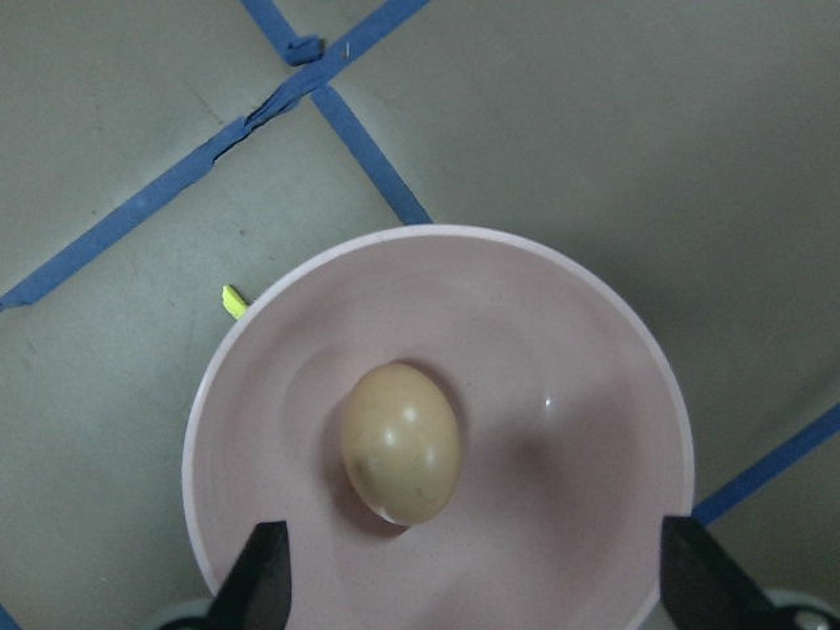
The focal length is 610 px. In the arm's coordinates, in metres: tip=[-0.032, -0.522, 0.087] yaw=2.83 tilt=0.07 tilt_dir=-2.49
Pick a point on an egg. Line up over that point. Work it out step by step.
Egg: pixel (400, 442)
Going straight down, the gripper lands at: (454, 473)
Offset right in the image ≈ -0.019 m
Offset up in the image ≈ 0.012 m
Image right, in the arm's axes = (cos(yaw), sin(yaw)) = (cos(2.83), sin(2.83)) = (-0.952, 0.307)
Image up, in the arm's axes = (-sin(yaw), cos(yaw)) = (-0.307, -0.952)
Move = offset right · image right + offset up · image up = -0.019 · (-0.952, 0.307) + 0.012 · (-0.307, -0.952) = (0.014, -0.017) m
Target = tip + move = (-0.032, -0.522) + (0.014, -0.017) = (-0.018, -0.539) m
Distance to move = √(0.014² + (-0.017)²) = 0.022 m
Lined up before moving (within 0.02 m)? 0.022 ≥ 0.02, so no
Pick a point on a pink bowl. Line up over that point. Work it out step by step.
Pink bowl: pixel (561, 387)
Going straight down, the gripper lands at: (454, 473)
Offset right in the image ≈ 0.040 m
Offset up in the image ≈ 0.028 m
Image right, in the arm's axes = (cos(yaw), sin(yaw)) = (cos(2.83), sin(2.83)) = (-0.952, 0.307)
Image up, in the arm's axes = (-sin(yaw), cos(yaw)) = (-0.307, -0.952)
Move = offset right · image right + offset up · image up = 0.040 · (-0.952, 0.307) + 0.028 · (-0.307, -0.952) = (-0.047, -0.014) m
Target = tip + move = (-0.032, -0.522) + (-0.047, -0.014) = (-0.079, -0.536) m
Distance to move = √((-0.047)² + (-0.014)²) = 0.049 m
Lined up before moving (within 0.02 m)? 0.049 ≥ 0.02, so no
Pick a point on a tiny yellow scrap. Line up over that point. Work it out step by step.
Tiny yellow scrap: pixel (231, 302)
Going straight down, the gripper lands at: (454, 473)
Offset right in the image ≈ -0.084 m
Offset up in the image ≈ 0.061 m
Image right, in the arm's axes = (cos(yaw), sin(yaw)) = (cos(2.83), sin(2.83)) = (-0.952, 0.307)
Image up, in the arm's axes = (-sin(yaw), cos(yaw)) = (-0.307, -0.952)
Move = offset right · image right + offset up · image up = -0.084 · (-0.952, 0.307) + 0.061 · (-0.307, -0.952) = (0.061, -0.084) m
Target = tip + move = (-0.032, -0.522) + (0.061, -0.084) = (0.029, -0.606) m
Distance to move = √(0.061² + (-0.084)²) = 0.104 m
Lined up before moving (within 0.02 m)? 0.104 ≥ 0.02, so no
